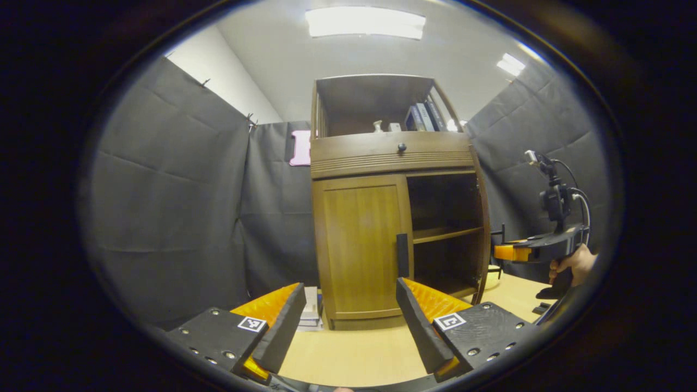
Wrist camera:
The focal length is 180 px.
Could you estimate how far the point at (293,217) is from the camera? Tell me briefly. 115.9 cm or so.
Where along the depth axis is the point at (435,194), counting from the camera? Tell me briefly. 84.1 cm, roughly.
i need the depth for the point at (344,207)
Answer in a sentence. The camera is 52.3 cm from the point at (344,207).
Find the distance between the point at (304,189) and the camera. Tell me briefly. About 123.3 cm.
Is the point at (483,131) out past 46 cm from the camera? yes
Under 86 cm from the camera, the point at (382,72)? no
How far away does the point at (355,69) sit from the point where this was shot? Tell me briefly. About 162.6 cm from the camera.
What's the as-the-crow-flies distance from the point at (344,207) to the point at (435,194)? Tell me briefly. Approximately 57.4 cm.
